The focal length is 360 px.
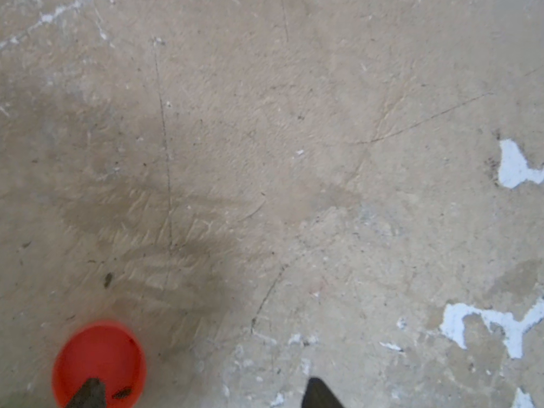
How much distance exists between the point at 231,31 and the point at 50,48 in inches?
2.46

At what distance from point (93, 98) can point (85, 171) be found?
0.074 ft

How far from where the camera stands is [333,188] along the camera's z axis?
14.6 cm

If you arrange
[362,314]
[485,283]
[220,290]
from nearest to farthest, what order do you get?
[220,290] < [362,314] < [485,283]

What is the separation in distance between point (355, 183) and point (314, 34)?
57 millimetres

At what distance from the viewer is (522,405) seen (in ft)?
0.588

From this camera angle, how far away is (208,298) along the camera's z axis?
4.80 inches

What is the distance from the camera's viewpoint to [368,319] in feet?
0.488

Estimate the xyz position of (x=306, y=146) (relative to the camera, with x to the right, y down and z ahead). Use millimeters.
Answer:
(12, -21, 142)

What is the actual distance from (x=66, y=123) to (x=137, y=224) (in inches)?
1.48

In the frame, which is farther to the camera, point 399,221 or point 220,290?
point 399,221

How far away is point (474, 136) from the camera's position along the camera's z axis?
0.584 feet

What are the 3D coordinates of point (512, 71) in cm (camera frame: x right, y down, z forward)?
(10.9, -5.8, 19.1)

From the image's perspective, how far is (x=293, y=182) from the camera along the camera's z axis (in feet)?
0.454

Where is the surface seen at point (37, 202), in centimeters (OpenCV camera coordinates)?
(-7.1, -0.1, 10.0)

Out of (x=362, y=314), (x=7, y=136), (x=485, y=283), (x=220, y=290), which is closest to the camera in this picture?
(x=7, y=136)

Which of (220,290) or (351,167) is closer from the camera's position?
(220,290)

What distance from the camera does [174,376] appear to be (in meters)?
0.116

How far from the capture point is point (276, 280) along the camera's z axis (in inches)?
5.24

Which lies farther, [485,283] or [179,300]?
[485,283]

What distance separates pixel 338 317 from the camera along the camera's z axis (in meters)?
0.143

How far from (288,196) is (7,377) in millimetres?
105

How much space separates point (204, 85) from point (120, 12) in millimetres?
36
